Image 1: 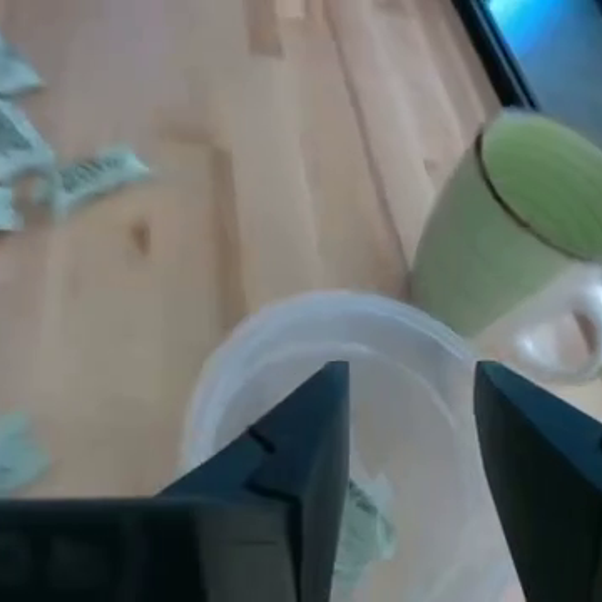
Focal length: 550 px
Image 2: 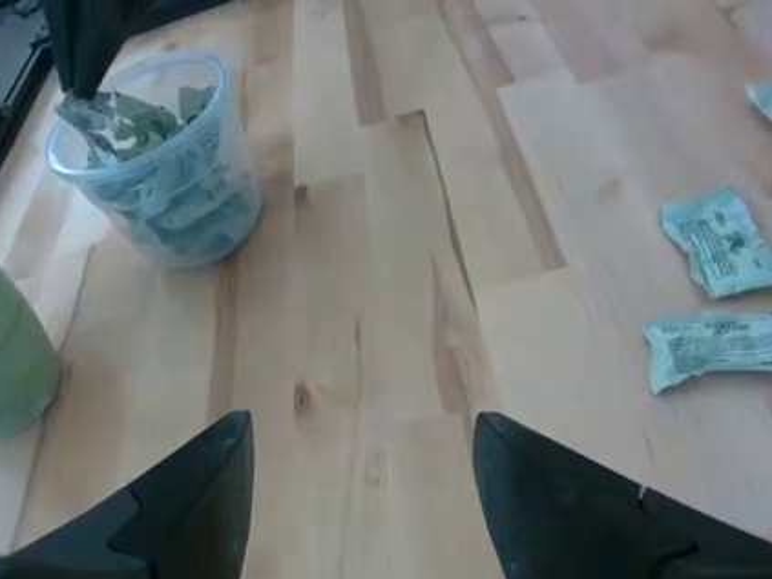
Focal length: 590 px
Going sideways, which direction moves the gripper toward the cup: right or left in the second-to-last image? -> Right.
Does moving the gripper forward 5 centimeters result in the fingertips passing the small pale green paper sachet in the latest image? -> No.
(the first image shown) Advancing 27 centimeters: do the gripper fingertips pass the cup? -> Yes.
